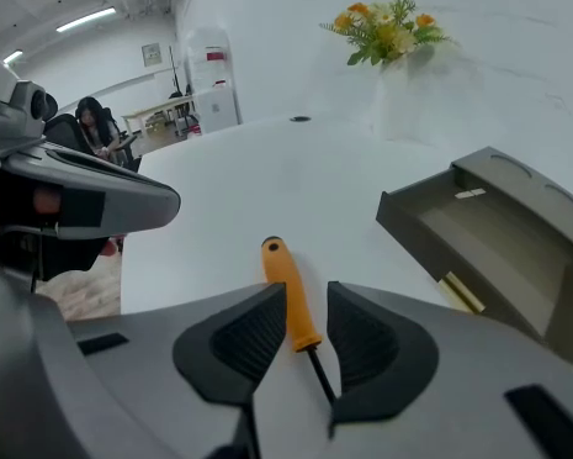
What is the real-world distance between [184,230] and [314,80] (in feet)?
2.089

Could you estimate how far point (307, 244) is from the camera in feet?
0.634

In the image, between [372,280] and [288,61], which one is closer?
[372,280]

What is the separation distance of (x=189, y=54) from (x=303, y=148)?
1374 mm

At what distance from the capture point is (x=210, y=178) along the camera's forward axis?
1.024 ft

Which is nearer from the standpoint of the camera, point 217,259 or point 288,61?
point 217,259

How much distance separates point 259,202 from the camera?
0.250m

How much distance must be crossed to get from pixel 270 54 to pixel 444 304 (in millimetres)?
1020

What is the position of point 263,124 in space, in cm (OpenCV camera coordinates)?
(-8.0, -32.8, 52.9)

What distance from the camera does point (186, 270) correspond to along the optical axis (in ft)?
0.609

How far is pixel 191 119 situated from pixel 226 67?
8.756 ft

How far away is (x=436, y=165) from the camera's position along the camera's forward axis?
0.886 ft

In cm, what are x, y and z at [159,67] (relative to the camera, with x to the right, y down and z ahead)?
(-309.6, -353.0, 292.2)

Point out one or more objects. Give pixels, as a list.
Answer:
- grey container (500, 231)
- screwdriver (288, 293)

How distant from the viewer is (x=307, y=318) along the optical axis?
0.408 ft

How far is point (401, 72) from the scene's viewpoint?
9.82 inches

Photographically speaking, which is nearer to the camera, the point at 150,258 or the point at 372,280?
the point at 372,280

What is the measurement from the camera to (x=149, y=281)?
178 millimetres
